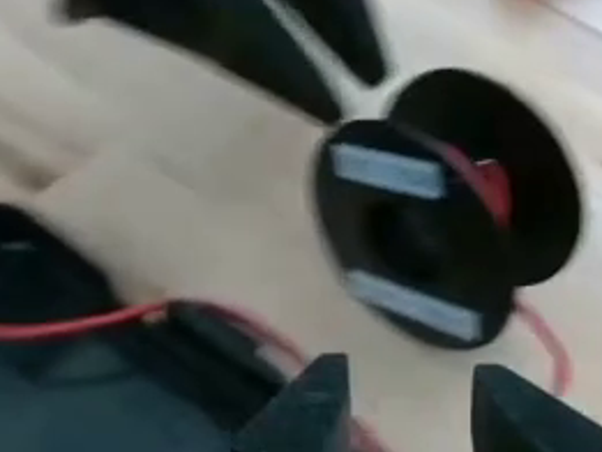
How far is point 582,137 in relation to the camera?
0.911 ft

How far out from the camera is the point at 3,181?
0.760 feet

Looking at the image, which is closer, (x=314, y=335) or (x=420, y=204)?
(x=420, y=204)

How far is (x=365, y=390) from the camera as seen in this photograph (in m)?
0.20

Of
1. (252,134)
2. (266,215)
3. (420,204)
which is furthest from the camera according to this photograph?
(252,134)

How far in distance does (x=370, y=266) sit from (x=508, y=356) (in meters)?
0.05

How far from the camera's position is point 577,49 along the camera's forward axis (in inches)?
12.28

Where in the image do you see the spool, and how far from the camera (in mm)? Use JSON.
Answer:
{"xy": [446, 201], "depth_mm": 170}

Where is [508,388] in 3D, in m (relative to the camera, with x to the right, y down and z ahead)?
(0.026, 0.020, 0.092)

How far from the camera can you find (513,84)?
11.46 inches

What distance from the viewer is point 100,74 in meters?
0.27

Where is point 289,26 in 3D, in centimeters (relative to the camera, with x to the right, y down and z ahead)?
(-0.3, -5.0, 19.3)

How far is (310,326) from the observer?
213 millimetres

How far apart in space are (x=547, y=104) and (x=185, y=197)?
146 millimetres

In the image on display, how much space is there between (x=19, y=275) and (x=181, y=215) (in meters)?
0.05

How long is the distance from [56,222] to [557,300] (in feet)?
0.51

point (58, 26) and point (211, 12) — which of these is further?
point (58, 26)

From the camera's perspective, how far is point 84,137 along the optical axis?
247 mm
